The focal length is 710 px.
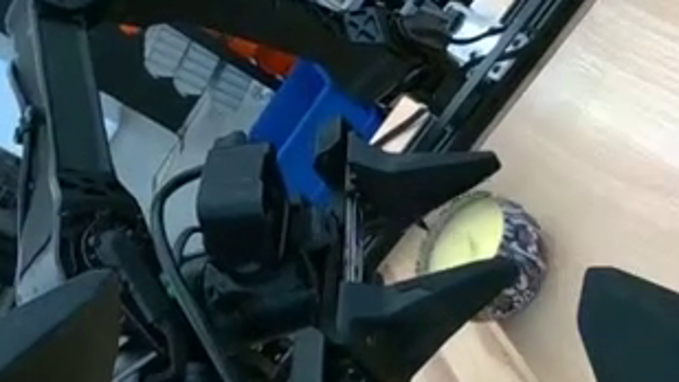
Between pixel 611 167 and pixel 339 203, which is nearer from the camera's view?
pixel 611 167

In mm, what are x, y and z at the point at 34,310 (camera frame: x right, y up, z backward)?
(-38, -15, -86)

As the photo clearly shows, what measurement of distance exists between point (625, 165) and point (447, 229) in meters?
0.089

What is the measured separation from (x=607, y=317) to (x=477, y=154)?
0.273 meters

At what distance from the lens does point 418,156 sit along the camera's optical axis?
1.262 feet

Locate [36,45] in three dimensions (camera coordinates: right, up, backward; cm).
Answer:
(-18.5, 8.9, -41.6)

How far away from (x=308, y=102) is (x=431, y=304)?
2.178m

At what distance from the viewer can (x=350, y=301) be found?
32.2 centimetres

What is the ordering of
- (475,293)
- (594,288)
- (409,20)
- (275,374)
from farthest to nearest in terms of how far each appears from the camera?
1. (409,20)
2. (275,374)
3. (475,293)
4. (594,288)

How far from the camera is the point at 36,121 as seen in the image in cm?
40.3

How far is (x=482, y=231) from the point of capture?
1.173 ft

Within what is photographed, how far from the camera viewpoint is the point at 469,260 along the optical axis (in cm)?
35.3

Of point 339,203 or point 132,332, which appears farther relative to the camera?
point 339,203

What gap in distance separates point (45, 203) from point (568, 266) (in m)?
0.275

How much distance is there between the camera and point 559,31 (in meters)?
0.677

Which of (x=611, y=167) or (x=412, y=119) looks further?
(x=412, y=119)

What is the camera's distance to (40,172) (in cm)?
39.4

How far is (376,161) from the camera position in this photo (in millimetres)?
388

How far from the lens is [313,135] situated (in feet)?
7.837

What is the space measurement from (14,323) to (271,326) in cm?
28.6

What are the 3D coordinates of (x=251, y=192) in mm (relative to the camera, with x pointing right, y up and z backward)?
(-42, 0, -332)

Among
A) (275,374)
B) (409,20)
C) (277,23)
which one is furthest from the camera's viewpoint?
(409,20)

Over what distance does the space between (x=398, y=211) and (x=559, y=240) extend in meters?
0.084
